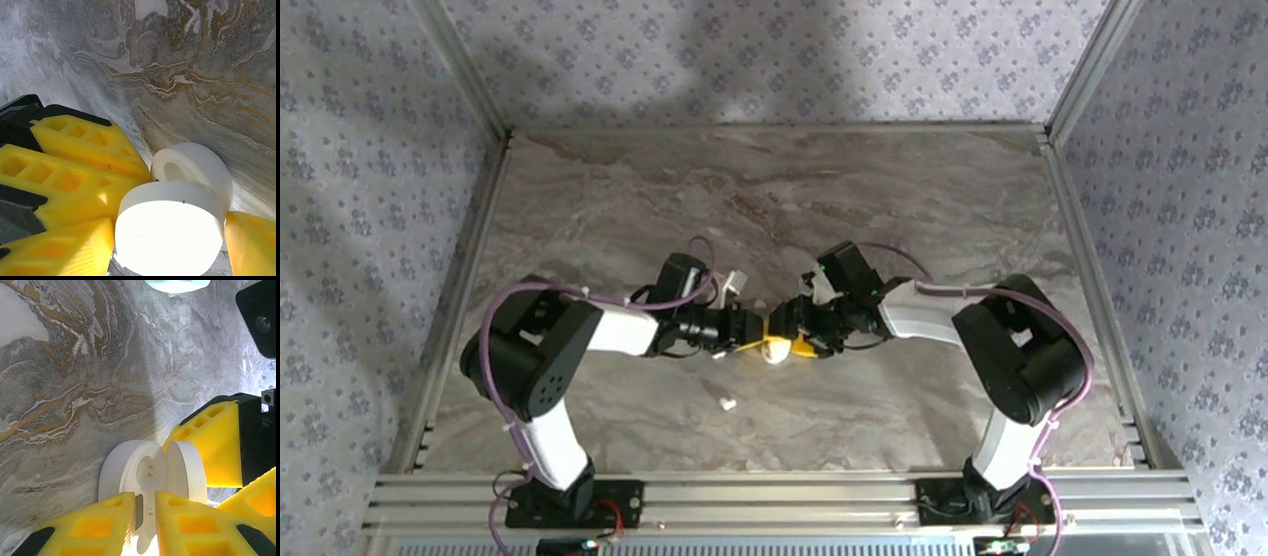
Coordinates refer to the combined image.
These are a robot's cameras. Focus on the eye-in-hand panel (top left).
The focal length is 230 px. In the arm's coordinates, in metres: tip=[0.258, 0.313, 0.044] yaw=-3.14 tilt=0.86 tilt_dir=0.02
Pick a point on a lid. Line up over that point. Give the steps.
Lid: at (171, 229)
Spot straight below the gripper: (168, 223)
Offset right in the picture ≈ 0.010 m
Offset up in the picture ≈ 0.010 m, ignoring height (the point only appears below the landing spot because of the viewpoint)
Picture right, in the arm's axes = (cos(yaw), sin(yaw)) = (cos(-3.14), sin(-3.14)) = (-1.000, -0.002)
Picture up, in the arm's axes = (-sin(yaw), cos(yaw)) = (0.002, -1.000)
Move = offset right × picture right + offset up × picture up = 0.010 × (-1.000, -0.002) + 0.010 × (0.002, -1.000) = (-0.010, -0.010) m
Target = tip + move = (0.258, 0.313) + (-0.010, -0.010) = (0.248, 0.303) m
Distance to move = √((-0.010)² + (-0.010)²) = 0.014 m
Lined up already (within 0.02 m)? 0.014 < 0.02, so yes
